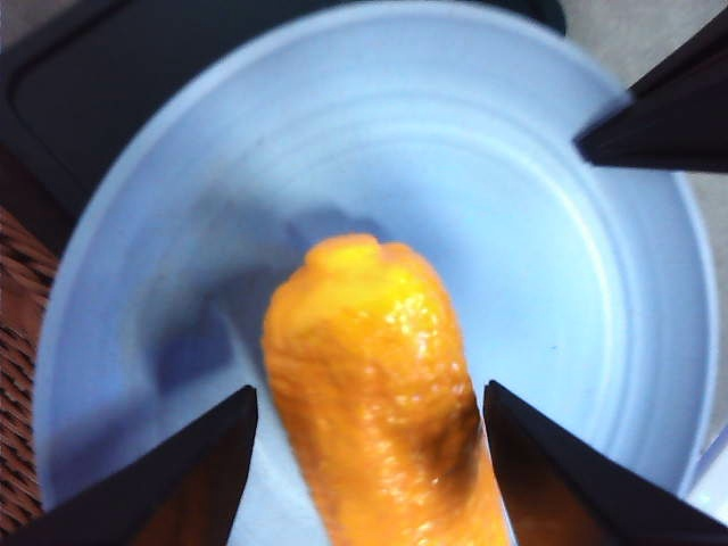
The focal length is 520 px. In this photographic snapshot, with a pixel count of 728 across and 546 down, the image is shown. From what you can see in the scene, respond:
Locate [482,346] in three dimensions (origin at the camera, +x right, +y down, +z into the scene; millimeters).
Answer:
(40, 26, 186)

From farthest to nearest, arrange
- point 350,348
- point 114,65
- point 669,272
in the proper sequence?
point 114,65, point 669,272, point 350,348

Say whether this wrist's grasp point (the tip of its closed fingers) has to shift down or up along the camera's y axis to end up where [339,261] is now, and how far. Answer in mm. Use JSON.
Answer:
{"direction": "up", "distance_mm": 33}

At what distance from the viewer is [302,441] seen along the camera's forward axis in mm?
119

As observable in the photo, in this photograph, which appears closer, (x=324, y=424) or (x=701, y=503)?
(x=324, y=424)

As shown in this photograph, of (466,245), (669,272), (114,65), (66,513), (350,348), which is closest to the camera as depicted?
(66,513)

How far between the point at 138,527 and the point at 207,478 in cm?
2.1

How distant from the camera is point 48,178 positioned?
0.223 m

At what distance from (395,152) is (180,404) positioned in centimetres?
10.0

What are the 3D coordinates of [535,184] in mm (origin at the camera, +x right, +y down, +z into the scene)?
(58, -32, 184)

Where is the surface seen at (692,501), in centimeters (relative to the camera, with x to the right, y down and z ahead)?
(15.2, 10.8, 24.6)

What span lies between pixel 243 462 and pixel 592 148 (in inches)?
5.49

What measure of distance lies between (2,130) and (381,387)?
0.213 metres

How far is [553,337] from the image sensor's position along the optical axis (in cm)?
19.3

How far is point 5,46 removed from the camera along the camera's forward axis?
230mm

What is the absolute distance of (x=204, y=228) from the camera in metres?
0.144

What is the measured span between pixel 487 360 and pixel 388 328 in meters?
0.088

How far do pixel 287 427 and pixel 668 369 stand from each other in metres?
0.162

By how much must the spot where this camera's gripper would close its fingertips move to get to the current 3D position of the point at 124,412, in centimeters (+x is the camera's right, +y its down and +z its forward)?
(-6.5, 0.6, 1.2)

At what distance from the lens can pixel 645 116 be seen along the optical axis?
149 millimetres

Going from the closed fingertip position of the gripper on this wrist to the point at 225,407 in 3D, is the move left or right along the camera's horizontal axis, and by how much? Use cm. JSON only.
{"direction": "left", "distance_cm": 3.1}

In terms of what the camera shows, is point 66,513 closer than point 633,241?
Yes

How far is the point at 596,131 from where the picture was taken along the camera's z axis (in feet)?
0.554

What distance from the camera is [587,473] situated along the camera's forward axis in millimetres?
81

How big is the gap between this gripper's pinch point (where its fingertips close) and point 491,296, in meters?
0.080

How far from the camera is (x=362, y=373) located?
0.110 metres

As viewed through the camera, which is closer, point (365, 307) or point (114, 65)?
point (365, 307)
